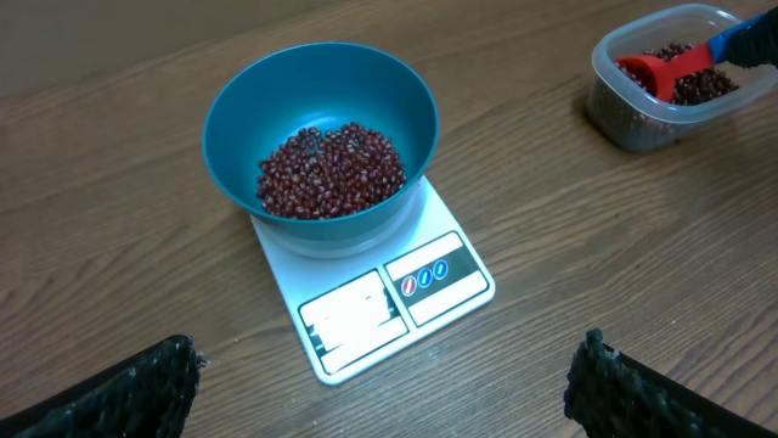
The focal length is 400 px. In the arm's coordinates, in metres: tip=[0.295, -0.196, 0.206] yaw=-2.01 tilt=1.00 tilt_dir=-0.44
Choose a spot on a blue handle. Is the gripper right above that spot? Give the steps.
Blue handle: pixel (717, 43)
Spot straight below the gripper: (387, 423)
Offset right in the picture ≈ 0.250 m
Offset up in the picture ≈ 0.252 m
Picture right, in the arm's axes = (cos(yaw), sin(yaw)) = (cos(-2.01), sin(-2.01)) = (-0.425, -0.905)
Picture up, in the arm's axes = (-sin(yaw), cos(yaw)) = (0.905, -0.425)
Move = offset right · picture right + offset up · picture up = 0.250 · (-0.425, -0.905) + 0.252 · (0.905, -0.425) = (0.122, -0.333) m
New position = tip + move = (0.295, -0.196) + (0.122, -0.333) = (0.417, -0.529) m
Distance to move = √(0.122² + (-0.333)²) = 0.355 m
Lined up (within 0.02 m)? 0.355 ≥ 0.02, so no
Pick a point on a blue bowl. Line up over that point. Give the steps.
Blue bowl: pixel (325, 85)
Spot straight below the gripper: (387, 423)
Offset right in the picture ≈ -0.058 m
Offset up in the picture ≈ 0.257 m
Picture right, in the arm's axes = (cos(yaw), sin(yaw)) = (cos(-2.01), sin(-2.01)) = (-0.425, -0.905)
Picture up, in the arm's axes = (-sin(yaw), cos(yaw)) = (0.905, -0.425)
Move = offset right · picture right + offset up · picture up = -0.058 · (-0.425, -0.905) + 0.257 · (0.905, -0.425) = (0.257, -0.057) m
New position = tip + move = (0.295, -0.196) + (0.257, -0.057) = (0.552, -0.253) m
Distance to move = √(0.257² + (-0.057)²) = 0.263 m
Lined up before moving (within 0.02 m)? 0.263 ≥ 0.02, so no
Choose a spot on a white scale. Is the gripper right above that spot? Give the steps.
White scale: pixel (377, 287)
Spot straight below the gripper: (387, 423)
Offset right in the picture ≈ -0.009 m
Offset up in the picture ≈ 0.093 m
Picture right, in the arm's axes = (cos(yaw), sin(yaw)) = (cos(-2.01), sin(-2.01)) = (-0.425, -0.905)
Picture up, in the arm's axes = (-sin(yaw), cos(yaw)) = (0.905, -0.425)
Move = offset right · picture right + offset up · picture up = -0.009 · (-0.425, -0.905) + 0.093 · (0.905, -0.425) = (0.088, -0.031) m
New position = tip + move = (0.295, -0.196) + (0.088, -0.031) = (0.383, -0.227) m
Distance to move = √(0.088² + (-0.031)²) = 0.093 m
Lined up (within 0.02 m)? 0.093 ≥ 0.02, so no
